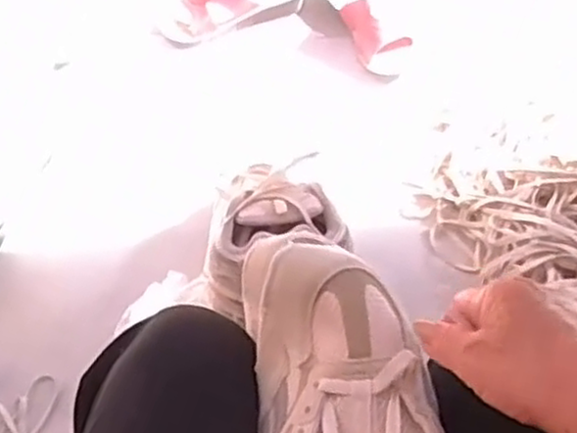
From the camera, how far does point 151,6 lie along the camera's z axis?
1.12 meters

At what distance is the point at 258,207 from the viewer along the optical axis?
694 millimetres

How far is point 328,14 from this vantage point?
3.752 feet

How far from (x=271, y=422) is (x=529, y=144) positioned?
661 millimetres

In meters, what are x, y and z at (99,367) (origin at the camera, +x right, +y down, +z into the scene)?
(-0.126, 0.101, 0.485)

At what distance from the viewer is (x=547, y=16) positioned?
120.2 centimetres

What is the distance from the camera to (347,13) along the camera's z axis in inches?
43.52

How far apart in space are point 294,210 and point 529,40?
0.62 meters

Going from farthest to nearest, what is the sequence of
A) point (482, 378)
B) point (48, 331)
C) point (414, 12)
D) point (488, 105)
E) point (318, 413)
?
point (414, 12), point (488, 105), point (48, 331), point (318, 413), point (482, 378)

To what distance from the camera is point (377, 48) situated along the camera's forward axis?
108.2cm

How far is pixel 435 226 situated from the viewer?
3.121 feet

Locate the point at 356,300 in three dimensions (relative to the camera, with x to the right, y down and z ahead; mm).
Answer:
(37, 46, 409)

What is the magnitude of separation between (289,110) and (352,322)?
2.274ft

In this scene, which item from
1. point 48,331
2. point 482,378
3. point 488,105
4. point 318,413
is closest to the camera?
point 482,378

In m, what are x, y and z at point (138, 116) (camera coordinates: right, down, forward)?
(-0.219, -0.147, 1.057)

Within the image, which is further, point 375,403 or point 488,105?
point 488,105

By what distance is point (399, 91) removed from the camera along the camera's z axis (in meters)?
1.07

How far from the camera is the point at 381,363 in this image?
1.327ft

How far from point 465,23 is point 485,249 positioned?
0.42m

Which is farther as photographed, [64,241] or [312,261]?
[64,241]

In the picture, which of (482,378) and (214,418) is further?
(214,418)

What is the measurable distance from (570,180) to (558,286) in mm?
149

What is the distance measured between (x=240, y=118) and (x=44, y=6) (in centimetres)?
34.4
